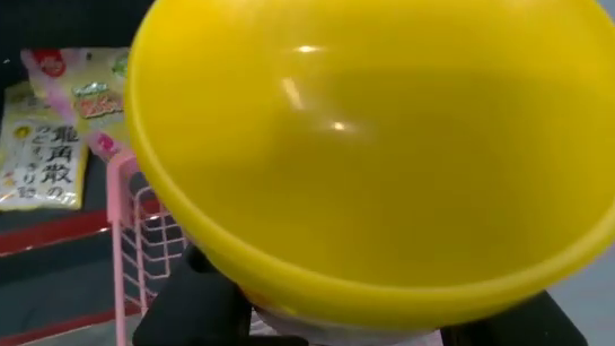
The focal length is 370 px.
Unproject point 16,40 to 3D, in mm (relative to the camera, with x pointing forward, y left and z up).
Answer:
(618, 489, 223)

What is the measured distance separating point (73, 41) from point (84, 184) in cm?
26.0

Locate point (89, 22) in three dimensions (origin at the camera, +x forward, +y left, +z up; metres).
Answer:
(0.625, 0.370, 0.256)

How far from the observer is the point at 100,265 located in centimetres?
88.7

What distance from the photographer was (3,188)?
0.561 meters

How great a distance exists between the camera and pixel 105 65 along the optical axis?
1.604 ft

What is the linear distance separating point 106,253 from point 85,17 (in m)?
0.553

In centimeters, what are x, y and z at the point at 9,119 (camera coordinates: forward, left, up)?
(61.8, 50.1, 9.0)

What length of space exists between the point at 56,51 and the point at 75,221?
258mm

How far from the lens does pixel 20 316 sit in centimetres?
84.0

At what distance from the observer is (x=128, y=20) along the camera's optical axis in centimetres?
64.0

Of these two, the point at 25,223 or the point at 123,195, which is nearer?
the point at 123,195

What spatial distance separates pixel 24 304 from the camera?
849 mm

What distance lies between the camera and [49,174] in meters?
0.577

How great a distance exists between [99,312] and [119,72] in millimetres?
629

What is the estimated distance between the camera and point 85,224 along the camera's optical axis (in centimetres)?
58.5

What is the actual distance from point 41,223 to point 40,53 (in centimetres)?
25.8

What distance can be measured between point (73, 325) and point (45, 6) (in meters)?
0.699

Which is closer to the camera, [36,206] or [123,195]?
[123,195]

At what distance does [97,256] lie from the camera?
0.895 metres
